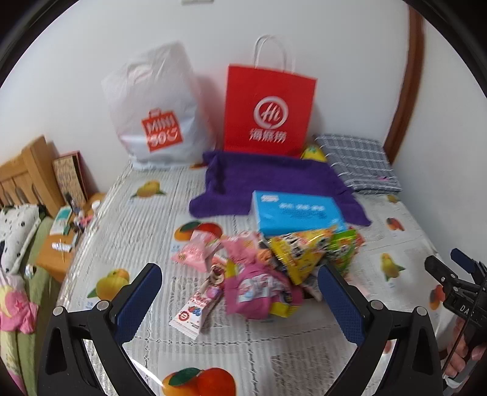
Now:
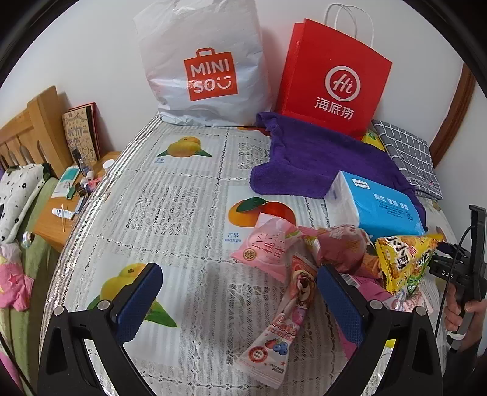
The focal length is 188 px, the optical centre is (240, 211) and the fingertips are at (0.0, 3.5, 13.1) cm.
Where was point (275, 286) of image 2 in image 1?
[202, 277]
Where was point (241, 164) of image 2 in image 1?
[187, 198]
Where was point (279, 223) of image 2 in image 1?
[203, 236]
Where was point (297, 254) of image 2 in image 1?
[216, 254]
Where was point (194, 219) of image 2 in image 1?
[153, 239]
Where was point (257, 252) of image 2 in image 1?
[186, 255]
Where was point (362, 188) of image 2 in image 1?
[268, 202]
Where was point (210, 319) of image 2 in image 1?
[159, 299]
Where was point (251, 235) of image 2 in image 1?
[185, 245]
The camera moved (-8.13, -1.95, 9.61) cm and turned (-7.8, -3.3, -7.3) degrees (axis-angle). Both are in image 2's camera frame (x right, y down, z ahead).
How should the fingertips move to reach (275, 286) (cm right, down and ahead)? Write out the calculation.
Same point in image 1: (202, 277)
Lens distortion: too large to triangulate
Estimated depth ≈ 16.7 cm
Right of the camera ≈ 3.4 cm
Down from the camera ≈ 7.1 cm
Offset = (right, down, depth) - fingertips = (3.4, 7.1, 16.7) - (0.0, 3.5, 13.1) = (3.4, 3.6, 3.6) cm
Between the fingers? no
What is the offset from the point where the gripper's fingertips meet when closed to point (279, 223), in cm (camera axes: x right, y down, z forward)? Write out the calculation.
Same point in image 1: (203, 236)
Lens distortion: small
Without the rotation = (203, 236) rotated by (7.8, 3.3, 7.3) degrees = (213, 206)
Shift in x = 213 - 279 = -66 px
Pixels from centre = 213 - 240 = -27 px
Depth = (focal length × move right - pixels from centre × move ahead) / shift = (188 × (-8.13) - (-27) × 9.61) / (-66) = (-1528.44 - (-259.47)) / (-66) = -1268.97 / (-66) = 19.2 cm
Right of the camera = (x - centre x) × depth / focal length = (279 - 240) × 19.2 / 188 = 4.0 cm
Down from the camera = (y - centre y) × depth / focal length = (223 - 211) × 19.2 / 188 = 1.2 cm
Offset = (right, down, depth) - fingertips = (4.0, 1.2, 19.2) - (0.0, 3.5, 13.1) = (4.0, -2.3, 6.1) cm
Between the fingers? no
